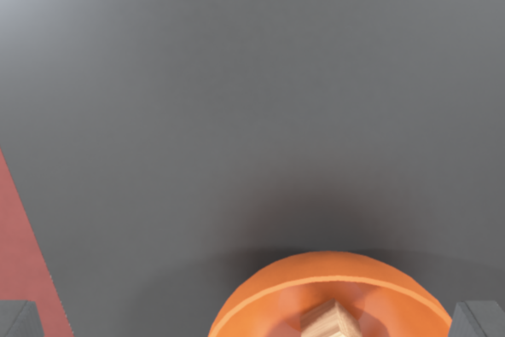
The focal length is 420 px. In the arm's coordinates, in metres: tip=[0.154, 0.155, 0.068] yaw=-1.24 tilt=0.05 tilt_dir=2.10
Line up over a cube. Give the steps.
Cube: at (331, 332)
Where the gripper would land: (257, 115)
Error right in the image ≈ 0.047 m
Error up in the image ≈ -0.128 m
Image right, in the arm's axes = (cos(yaw), sin(yaw)) = (cos(-1.24), sin(-1.24)) = (0.325, -0.946)
Image up, in the arm's axes = (-sin(yaw), cos(yaw)) = (0.946, 0.325)
Move = error right × image right + error up × image up = 0.047 × (0.325, -0.946) + (-0.128) × (0.946, 0.325) = (-0.106, -0.086) m
Goal = tip + move = (0.154, 0.155) + (-0.106, -0.086) = (0.048, 0.069) m
Length of the move = √((-0.106)² + (-0.086)²) = 0.136 m
Lined up already (within 0.02 m)? 0.136 ≥ 0.02, so no
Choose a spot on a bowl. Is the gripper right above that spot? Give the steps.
Bowl: at (368, 304)
Where the gripper would land: (257, 115)
Error right in the image ≈ 0.074 m
Error up in the image ≈ -0.130 m
Image right, in the arm's axes = (cos(yaw), sin(yaw)) = (cos(-1.24), sin(-1.24)) = (0.325, -0.946)
Image up, in the arm's axes = (-sin(yaw), cos(yaw)) = (0.946, 0.325)
Move = error right × image right + error up × image up = 0.074 × (0.325, -0.946) + (-0.130) × (0.946, 0.325) = (-0.099, -0.112) m
Goal = tip + move = (0.154, 0.155) + (-0.099, -0.112) = (0.055, 0.043) m
Length of the move = √((-0.099)² + (-0.112)²) = 0.149 m
Lined up (within 0.02 m)? 0.149 ≥ 0.02, so no
